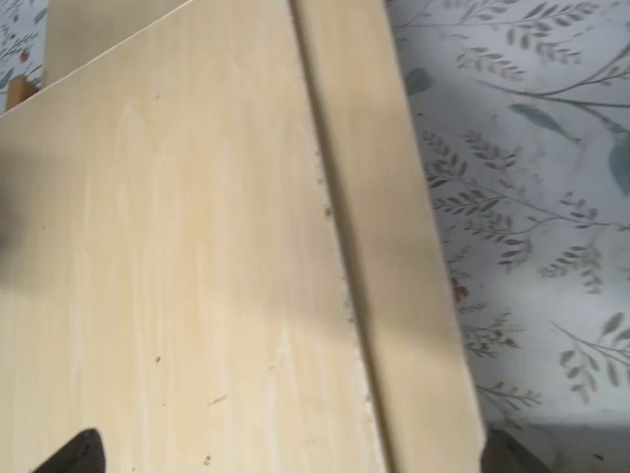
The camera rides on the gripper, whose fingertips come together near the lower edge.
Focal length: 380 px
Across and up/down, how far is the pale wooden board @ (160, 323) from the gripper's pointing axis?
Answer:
Left 84 mm / down 59 mm
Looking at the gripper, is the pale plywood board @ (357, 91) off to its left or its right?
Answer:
Right
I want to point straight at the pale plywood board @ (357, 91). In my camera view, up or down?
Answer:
Up
